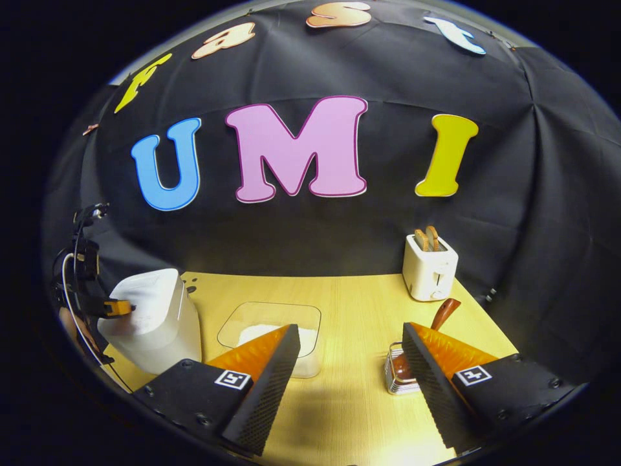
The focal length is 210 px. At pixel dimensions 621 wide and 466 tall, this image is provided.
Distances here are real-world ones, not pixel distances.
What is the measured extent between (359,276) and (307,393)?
507 mm

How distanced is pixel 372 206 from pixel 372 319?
35.9cm

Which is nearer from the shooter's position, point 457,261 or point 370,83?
point 370,83

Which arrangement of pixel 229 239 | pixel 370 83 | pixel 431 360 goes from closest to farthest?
pixel 431 360 < pixel 370 83 < pixel 229 239

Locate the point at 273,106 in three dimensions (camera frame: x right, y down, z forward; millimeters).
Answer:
(-107, -358, 430)

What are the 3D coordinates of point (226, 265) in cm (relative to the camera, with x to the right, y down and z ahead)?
(-32.3, 13.3, 74.3)

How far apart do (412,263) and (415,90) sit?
1.868ft

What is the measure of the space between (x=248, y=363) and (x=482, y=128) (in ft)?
2.453

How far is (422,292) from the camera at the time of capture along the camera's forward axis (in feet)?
1.672

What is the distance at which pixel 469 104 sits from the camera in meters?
0.350

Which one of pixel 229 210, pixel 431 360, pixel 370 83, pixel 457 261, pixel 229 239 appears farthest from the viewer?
pixel 229 239

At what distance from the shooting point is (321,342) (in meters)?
0.433

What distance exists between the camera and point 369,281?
2.244 feet

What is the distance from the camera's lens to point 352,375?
1.055 ft

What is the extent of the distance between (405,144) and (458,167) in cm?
19.5

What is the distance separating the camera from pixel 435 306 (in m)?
0.489

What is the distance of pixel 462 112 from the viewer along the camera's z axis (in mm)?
373

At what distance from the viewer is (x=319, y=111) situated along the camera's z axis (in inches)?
16.98

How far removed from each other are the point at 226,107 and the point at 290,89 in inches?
7.10

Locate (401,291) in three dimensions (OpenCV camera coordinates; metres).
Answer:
(0.286, 0.214, 0.598)

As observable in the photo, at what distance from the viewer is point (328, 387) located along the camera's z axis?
0.297 m

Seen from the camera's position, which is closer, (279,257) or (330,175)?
(330,175)
